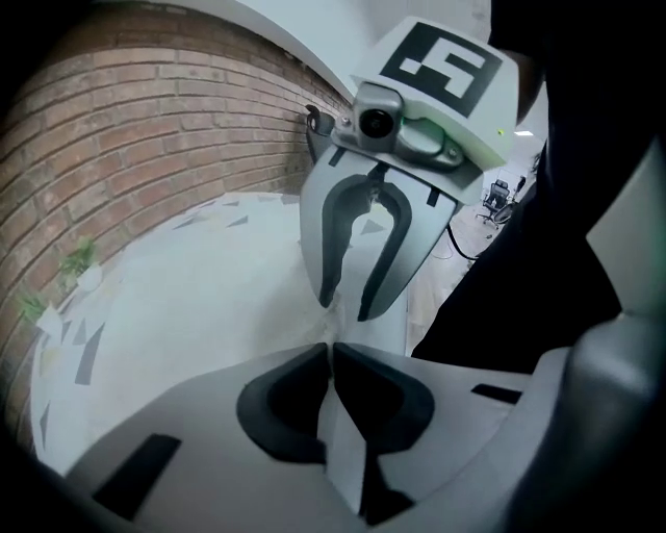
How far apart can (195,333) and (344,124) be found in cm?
22.0

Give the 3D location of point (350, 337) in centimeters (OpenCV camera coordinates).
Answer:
(1.7, 5.9, 12.2)

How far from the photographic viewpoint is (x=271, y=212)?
335 mm

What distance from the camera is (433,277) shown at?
1.392 m

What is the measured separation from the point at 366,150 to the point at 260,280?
0.540 ft

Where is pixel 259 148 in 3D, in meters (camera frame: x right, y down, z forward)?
(-0.311, -0.526, 0.564)

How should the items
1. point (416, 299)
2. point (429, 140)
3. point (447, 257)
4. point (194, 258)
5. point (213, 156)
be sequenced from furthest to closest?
point (447, 257) > point (416, 299) > point (213, 156) > point (194, 258) > point (429, 140)

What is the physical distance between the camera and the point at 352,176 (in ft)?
0.356

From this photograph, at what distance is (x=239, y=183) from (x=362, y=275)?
64.4 cm

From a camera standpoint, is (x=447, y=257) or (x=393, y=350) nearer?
(x=393, y=350)

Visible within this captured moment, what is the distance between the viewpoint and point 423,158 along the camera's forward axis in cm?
8.9

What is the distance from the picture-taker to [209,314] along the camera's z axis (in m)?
0.130

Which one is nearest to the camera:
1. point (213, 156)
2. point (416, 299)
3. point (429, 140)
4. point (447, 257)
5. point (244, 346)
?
point (429, 140)

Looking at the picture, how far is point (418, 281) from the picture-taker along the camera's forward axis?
1.344m

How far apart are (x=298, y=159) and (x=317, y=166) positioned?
3.089 ft

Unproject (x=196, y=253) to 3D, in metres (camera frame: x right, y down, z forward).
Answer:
(-0.218, -0.022, 0.210)

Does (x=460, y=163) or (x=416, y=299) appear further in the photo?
(x=416, y=299)

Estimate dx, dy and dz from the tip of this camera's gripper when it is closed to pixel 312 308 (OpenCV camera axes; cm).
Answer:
(-2.4, -1.4, 3.4)

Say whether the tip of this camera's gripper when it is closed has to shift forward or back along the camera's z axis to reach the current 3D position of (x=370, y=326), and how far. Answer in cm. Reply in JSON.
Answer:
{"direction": "forward", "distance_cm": 2.1}

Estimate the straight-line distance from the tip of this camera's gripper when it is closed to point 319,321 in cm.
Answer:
2.8

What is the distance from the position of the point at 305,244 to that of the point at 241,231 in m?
0.207

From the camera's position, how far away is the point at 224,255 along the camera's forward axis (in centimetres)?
20.6

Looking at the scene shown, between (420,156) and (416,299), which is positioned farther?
(416,299)

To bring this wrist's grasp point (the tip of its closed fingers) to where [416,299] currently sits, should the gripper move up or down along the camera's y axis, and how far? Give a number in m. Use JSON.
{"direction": "down", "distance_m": 0.215}

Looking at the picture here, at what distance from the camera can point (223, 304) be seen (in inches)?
5.56

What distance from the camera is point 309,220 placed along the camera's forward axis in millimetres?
118
